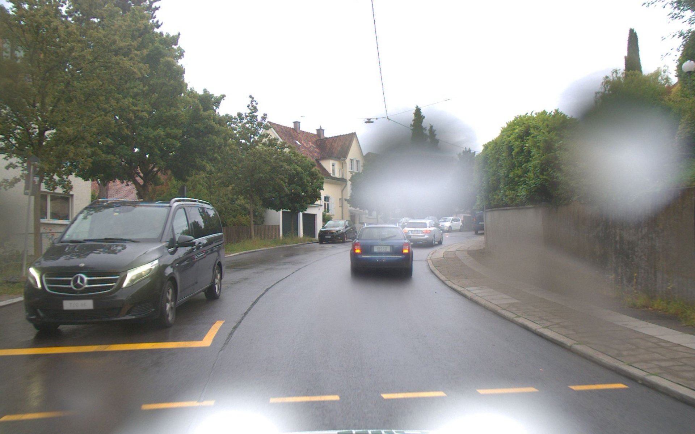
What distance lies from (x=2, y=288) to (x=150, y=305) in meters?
6.81

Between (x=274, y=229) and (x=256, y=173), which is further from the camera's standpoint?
(x=274, y=229)

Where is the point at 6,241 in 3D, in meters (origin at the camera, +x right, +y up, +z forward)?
(-11.00, -0.84, 18.55)

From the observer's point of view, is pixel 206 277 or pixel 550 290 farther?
pixel 550 290

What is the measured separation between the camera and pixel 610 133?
34.2 feet

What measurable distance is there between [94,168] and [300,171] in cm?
1793

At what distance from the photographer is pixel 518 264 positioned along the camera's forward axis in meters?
17.3

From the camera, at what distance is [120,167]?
18942 mm

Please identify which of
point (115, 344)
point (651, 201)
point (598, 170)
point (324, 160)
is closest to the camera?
point (115, 344)

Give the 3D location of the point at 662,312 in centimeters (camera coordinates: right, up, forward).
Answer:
(479, -147, 906)

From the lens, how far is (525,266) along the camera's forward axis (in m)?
16.5

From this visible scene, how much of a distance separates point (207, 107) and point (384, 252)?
33.9 ft

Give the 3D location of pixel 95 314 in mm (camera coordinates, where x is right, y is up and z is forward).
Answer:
(-3345, -1252, 7593)

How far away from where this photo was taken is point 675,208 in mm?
9183

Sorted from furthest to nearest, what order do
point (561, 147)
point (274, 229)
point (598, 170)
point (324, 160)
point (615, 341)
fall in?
1. point (324, 160)
2. point (274, 229)
3. point (561, 147)
4. point (598, 170)
5. point (615, 341)

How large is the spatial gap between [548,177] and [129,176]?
17389 millimetres

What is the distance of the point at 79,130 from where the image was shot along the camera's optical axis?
15340 millimetres

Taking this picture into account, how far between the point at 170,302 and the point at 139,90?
12885 mm

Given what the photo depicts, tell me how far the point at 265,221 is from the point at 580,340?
3827 centimetres

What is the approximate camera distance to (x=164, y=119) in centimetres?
2003

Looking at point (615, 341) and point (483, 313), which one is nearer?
point (615, 341)

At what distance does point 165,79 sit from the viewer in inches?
784

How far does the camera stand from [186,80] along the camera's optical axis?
66.5 ft
